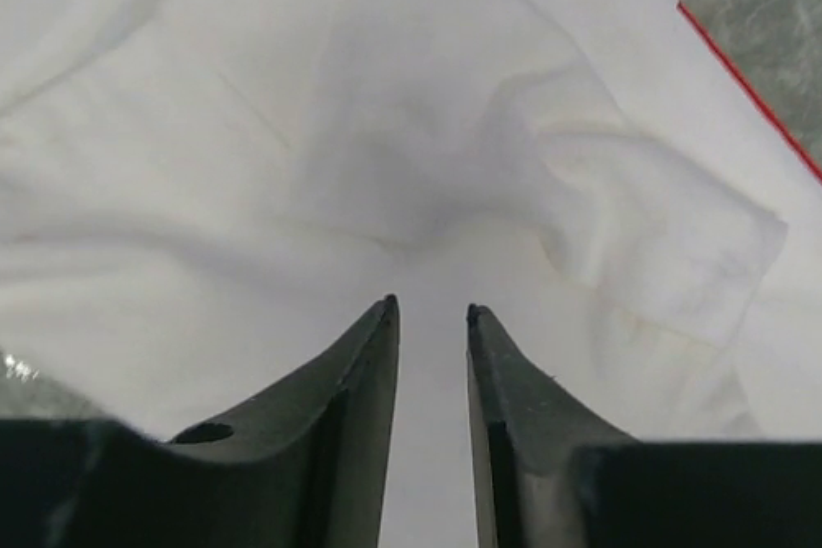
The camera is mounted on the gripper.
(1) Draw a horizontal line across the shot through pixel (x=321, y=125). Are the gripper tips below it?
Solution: Yes.
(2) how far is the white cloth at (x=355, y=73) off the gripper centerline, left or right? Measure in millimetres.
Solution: Left by 28 millimetres.
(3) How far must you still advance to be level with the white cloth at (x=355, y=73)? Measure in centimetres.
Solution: Roughly 9.0 centimetres.
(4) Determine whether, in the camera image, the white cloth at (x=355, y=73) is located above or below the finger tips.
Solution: Above.
